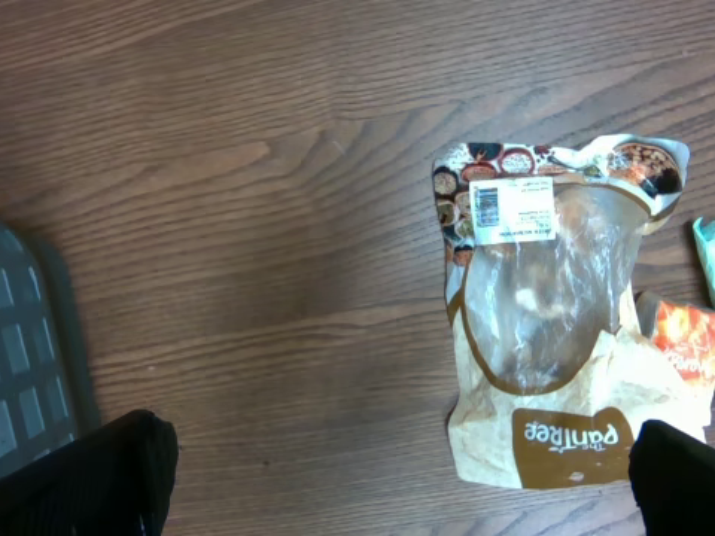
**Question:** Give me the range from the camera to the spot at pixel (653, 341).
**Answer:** In this image, the depth of the spot at pixel (653, 341) is roughly 281 mm.

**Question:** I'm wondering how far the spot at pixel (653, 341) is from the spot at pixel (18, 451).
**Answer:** The distance from the spot at pixel (18, 451) to the spot at pixel (653, 341) is 358 mm.

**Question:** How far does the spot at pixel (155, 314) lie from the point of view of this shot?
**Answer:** The camera's distance to the spot at pixel (155, 314) comes out to 346 mm.

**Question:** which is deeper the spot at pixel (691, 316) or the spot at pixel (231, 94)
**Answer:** Between the spot at pixel (691, 316) and the spot at pixel (231, 94), the object deeper in the scene is the spot at pixel (231, 94).

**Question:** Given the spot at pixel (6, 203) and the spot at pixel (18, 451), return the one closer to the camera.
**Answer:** Between the spot at pixel (6, 203) and the spot at pixel (18, 451), the one closer to the camera is the spot at pixel (18, 451).

